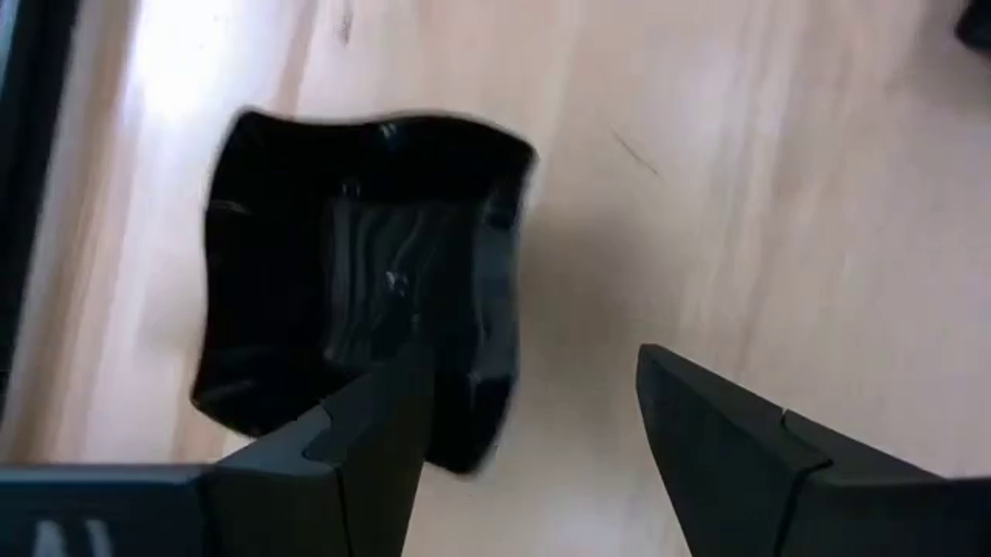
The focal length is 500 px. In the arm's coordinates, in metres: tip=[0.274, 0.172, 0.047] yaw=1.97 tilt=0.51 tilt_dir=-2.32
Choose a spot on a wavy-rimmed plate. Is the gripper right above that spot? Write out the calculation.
Wavy-rimmed plate: pixel (356, 263)
Going straight down, the gripper lands at: (567, 360)
Error right in the picture ≈ -0.067 m
Error up in the picture ≈ 0.032 m
Picture right, in the arm's axes = (cos(yaw), sin(yaw)) = (cos(1.97), sin(1.97)) = (-0.389, 0.921)
Picture up, in the arm's axes = (-sin(yaw), cos(yaw)) = (-0.921, -0.389)
Move = error right × picture right + error up × picture up = -0.067 × (-0.389, 0.921) + 0.032 × (-0.921, -0.389) = (-0.003, -0.074) m
Goal = tip + move = (0.274, 0.172) + (-0.003, -0.074) = (0.271, 0.098) m
Distance to move = √((-0.003)² + (-0.074)²) = 0.074 m
Lined up (within 0.02 m)? 0.074 ≥ 0.02, so no
